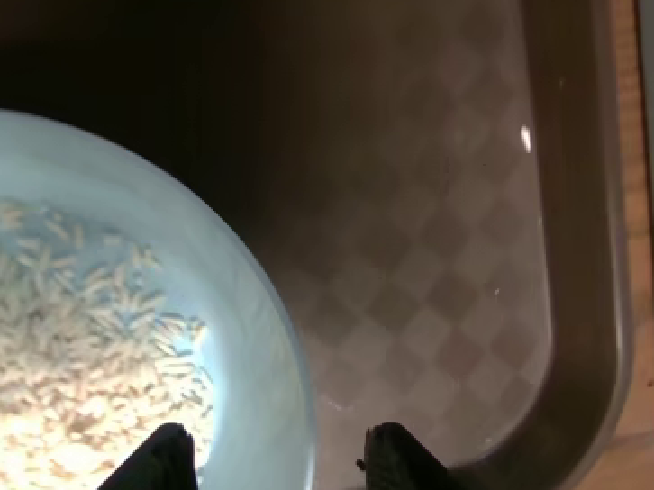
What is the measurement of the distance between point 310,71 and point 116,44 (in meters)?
0.048

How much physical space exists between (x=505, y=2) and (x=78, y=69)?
11.1 cm

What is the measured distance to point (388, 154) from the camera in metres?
0.156

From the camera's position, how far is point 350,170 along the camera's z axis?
0.153 m

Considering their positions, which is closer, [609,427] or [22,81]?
[22,81]

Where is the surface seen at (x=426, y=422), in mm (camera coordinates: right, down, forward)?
(27, 50, 166)

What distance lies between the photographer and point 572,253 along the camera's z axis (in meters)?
0.167

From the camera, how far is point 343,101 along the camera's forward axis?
5.95 inches

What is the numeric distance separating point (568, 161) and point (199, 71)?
0.101 m

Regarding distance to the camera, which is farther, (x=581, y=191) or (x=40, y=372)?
(x=581, y=191)

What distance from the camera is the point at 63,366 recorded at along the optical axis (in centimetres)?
12.9

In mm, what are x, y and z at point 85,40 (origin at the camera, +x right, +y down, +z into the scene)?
(-57, -48, 133)

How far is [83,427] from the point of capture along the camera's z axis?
131 millimetres

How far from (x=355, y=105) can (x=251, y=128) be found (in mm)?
28

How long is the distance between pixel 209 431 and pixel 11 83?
0.094 metres

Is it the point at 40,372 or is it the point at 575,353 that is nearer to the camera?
the point at 40,372

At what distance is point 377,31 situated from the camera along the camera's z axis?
5.97 inches

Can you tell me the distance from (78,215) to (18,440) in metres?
0.053

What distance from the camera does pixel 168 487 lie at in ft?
0.277

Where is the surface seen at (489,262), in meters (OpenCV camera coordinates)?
(0.044, 0.005, 0.166)

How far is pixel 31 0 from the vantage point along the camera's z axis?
0.130 m
